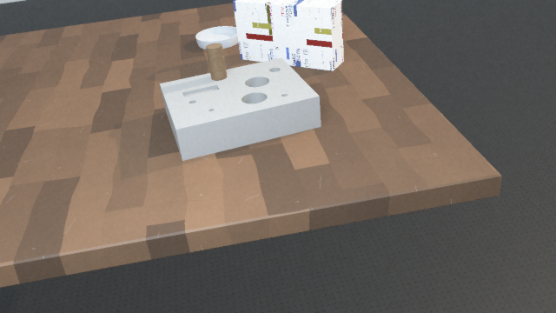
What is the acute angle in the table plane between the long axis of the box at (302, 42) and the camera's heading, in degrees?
57°

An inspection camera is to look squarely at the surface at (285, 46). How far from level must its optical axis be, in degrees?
0°

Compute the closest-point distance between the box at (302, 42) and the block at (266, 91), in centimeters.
7.0 cm

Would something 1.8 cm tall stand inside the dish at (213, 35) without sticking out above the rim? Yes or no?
no

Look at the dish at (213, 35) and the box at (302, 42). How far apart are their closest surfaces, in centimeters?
5.2 cm

